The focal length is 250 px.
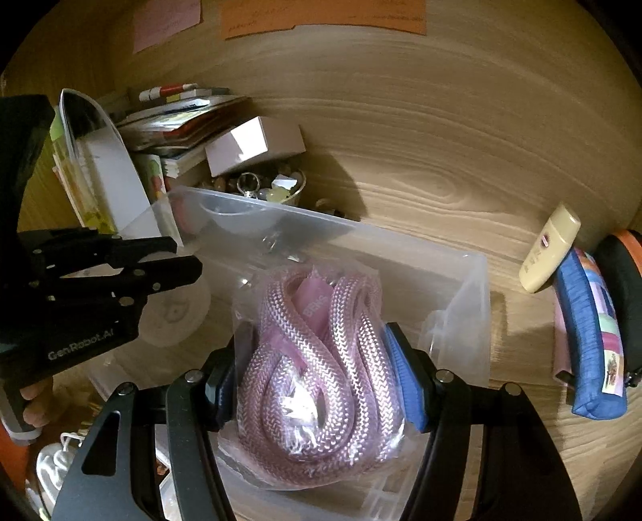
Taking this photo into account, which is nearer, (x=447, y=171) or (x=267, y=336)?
(x=267, y=336)

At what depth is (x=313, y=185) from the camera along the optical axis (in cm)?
26.9

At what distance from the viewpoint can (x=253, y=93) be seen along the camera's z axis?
8.43 inches

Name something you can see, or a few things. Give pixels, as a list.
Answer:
- cream tube (550, 249)
- blue pouch (590, 333)

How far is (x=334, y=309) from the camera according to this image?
102 mm

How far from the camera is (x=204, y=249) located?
24.4cm

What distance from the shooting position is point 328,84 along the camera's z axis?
0.19 metres

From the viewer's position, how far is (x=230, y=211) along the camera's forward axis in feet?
0.63

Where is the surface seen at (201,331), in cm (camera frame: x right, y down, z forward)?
(-9.2, 5.2, 17.9)

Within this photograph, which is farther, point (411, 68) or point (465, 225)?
point (465, 225)

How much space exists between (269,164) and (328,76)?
0.10m

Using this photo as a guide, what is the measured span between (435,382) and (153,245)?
0.582 ft

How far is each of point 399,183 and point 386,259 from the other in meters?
0.12

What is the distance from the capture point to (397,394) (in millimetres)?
80

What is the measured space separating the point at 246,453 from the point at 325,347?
5.1 cm

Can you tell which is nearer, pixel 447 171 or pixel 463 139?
pixel 463 139

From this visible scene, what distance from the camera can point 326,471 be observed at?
6.6 cm

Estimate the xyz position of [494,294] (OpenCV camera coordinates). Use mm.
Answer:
(178, 28, 201)
